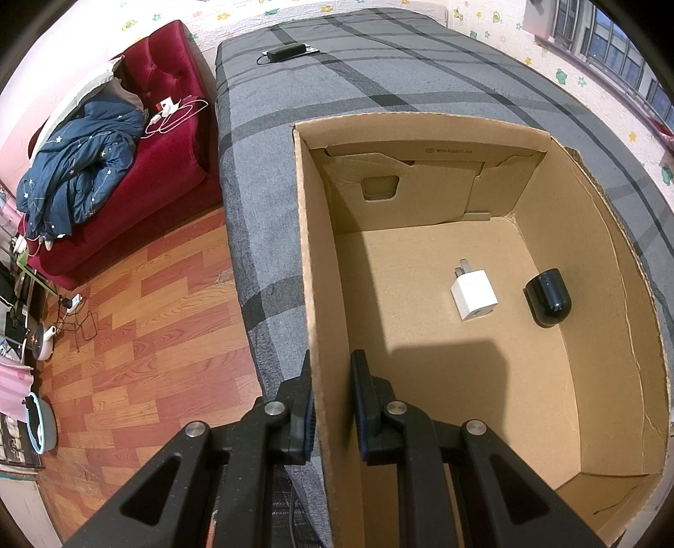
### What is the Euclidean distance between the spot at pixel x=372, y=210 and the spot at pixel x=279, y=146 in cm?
19.2 centimetres.

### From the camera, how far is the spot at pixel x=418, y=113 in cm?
13.1 centimetres.

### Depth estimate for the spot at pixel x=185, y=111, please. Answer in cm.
81.0 centimetres.

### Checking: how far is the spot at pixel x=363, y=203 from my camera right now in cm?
20.0 centimetres.

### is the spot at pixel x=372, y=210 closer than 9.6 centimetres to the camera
No.

